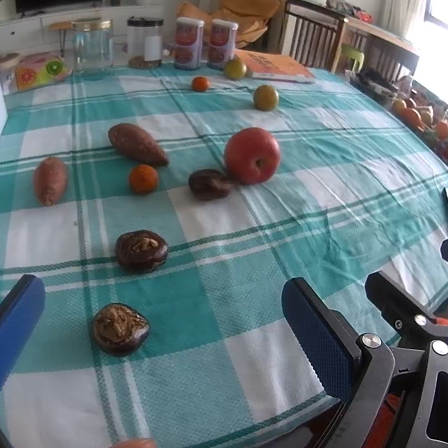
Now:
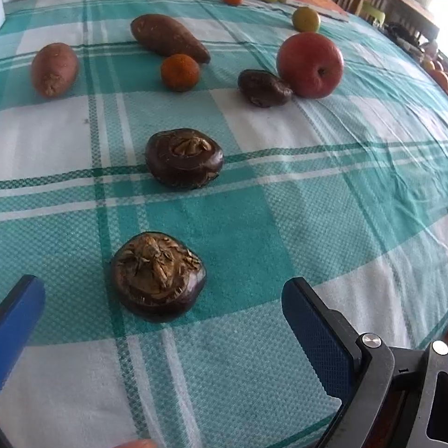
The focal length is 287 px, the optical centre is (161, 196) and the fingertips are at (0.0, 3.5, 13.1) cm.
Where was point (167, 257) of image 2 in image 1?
[122, 319]
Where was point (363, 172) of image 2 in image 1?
[293, 244]
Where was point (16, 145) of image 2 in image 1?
[27, 241]
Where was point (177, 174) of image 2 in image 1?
[134, 264]
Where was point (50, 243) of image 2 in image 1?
[54, 310]
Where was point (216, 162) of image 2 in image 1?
[161, 254]
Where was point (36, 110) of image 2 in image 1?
[39, 213]
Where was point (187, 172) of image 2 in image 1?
[140, 262]
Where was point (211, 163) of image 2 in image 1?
[157, 256]
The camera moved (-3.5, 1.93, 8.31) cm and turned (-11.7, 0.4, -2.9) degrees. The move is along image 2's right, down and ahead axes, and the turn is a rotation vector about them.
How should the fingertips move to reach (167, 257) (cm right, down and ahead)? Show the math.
Match in image 1: (122, 319)
Lens distortion: too large to triangulate
Estimated depth ≈ 12.1 cm
Right of the camera = (x - centre x) * depth / focal length = (167 - 161) * 12.1 / 287 = 0.3 cm
Down from the camera = (y - centre y) * depth / focal length = (257 - 196) * 12.1 / 287 = 2.6 cm
From the fingertips = (right, down, depth) - fingertips = (0.3, 2.6, 12.1) - (0.0, 3.5, 13.1) = (0.3, -0.9, -1.0) cm
Would the fingertips close on that exact spot? maybe
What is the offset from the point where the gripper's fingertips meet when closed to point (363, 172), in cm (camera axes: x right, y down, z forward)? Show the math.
Match in image 1: (293, 244)
Lens distortion: too large to triangulate
Estimated depth ≈ 19.4 cm
Right of the camera ≈ 16.7 cm
Down from the camera ≈ -2.0 cm
From the fingertips = (right, down, depth) - fingertips = (16.7, -2.0, 19.4) - (0.0, 3.5, 13.1) = (16.7, -5.5, 6.3) cm
Would the fingertips close on that exact spot? no
